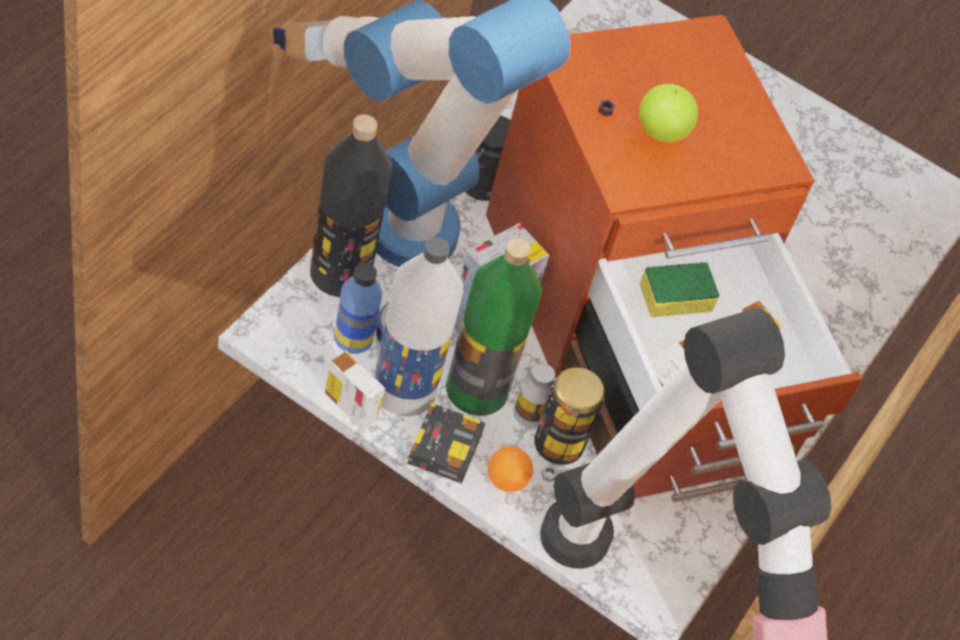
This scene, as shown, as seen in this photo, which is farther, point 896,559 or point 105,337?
point 896,559

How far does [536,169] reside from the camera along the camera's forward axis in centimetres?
235.8

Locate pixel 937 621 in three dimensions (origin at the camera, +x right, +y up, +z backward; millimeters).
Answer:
(856, -564, -3290)

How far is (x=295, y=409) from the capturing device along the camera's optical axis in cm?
333.4

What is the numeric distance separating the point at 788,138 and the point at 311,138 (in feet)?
3.063

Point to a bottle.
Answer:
[533, 396]

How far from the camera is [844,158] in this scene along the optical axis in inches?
109.28

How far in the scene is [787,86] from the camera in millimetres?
2851

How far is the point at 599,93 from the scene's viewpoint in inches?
89.07

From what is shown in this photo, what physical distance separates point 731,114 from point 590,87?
18.7 cm

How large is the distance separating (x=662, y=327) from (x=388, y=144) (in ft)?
3.616

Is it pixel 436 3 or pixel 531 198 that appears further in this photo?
pixel 436 3

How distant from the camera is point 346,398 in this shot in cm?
231.3

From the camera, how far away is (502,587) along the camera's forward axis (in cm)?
318.2

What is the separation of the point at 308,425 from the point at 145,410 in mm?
433

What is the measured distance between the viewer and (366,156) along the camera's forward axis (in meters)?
2.249

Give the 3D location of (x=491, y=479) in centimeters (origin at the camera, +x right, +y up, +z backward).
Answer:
(1.5, -20.7, -228.5)
